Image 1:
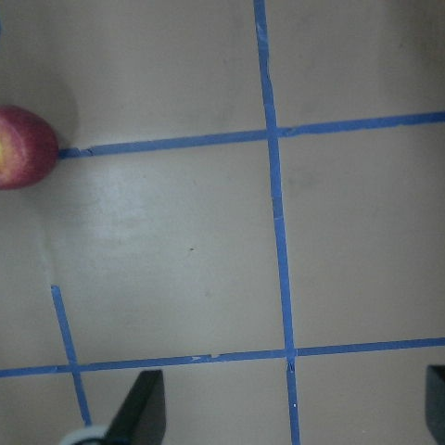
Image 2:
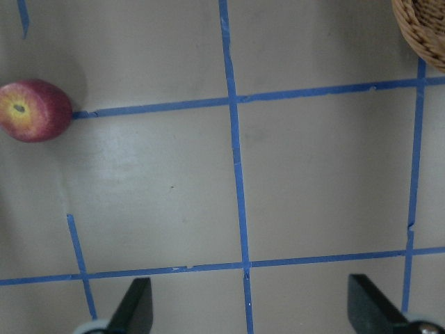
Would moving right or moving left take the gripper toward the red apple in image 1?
left
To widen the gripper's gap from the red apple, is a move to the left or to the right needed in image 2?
right
